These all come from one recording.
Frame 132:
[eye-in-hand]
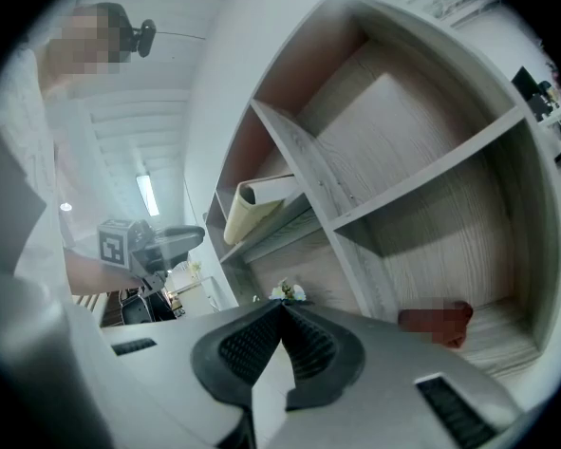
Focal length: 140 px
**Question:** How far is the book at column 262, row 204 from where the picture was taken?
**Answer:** around 20.9 cm

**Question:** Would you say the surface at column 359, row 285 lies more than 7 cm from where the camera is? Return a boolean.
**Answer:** true

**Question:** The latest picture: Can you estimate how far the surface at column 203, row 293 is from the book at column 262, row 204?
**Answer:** around 157.7 cm

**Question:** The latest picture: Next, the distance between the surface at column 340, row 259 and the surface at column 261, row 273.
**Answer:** around 51.8 cm

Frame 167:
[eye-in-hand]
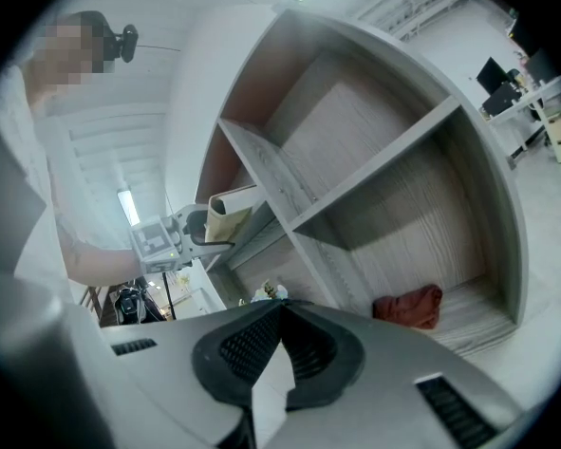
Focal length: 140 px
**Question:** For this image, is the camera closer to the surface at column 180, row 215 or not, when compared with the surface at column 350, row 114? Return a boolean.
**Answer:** false

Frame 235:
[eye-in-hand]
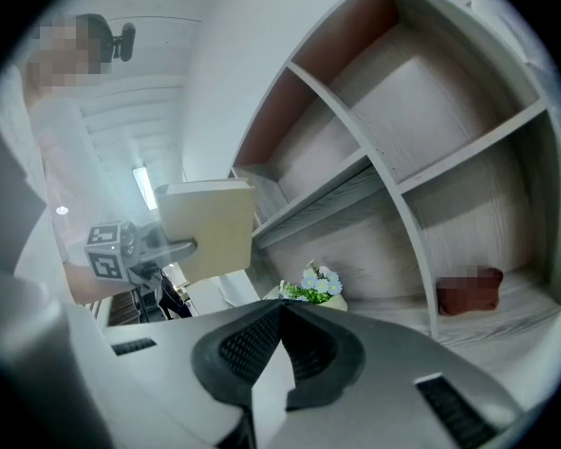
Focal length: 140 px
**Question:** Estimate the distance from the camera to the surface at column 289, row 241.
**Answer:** around 53.6 cm

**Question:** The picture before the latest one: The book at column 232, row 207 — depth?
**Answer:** around 24.0 cm

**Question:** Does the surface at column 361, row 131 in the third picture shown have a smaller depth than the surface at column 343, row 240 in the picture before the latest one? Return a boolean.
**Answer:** true

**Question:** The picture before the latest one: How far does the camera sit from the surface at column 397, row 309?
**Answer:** around 20.2 cm

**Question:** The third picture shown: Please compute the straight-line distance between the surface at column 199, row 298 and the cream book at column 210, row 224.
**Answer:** around 147.0 cm

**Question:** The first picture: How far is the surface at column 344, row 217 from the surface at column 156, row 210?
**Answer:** around 307.7 cm

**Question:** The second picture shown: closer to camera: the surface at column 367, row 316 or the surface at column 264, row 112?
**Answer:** the surface at column 367, row 316

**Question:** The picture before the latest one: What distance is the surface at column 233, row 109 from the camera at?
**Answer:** around 25.3 cm

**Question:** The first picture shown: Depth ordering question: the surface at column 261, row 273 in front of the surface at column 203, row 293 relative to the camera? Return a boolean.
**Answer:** true

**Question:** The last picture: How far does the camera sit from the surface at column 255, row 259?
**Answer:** around 67.2 cm

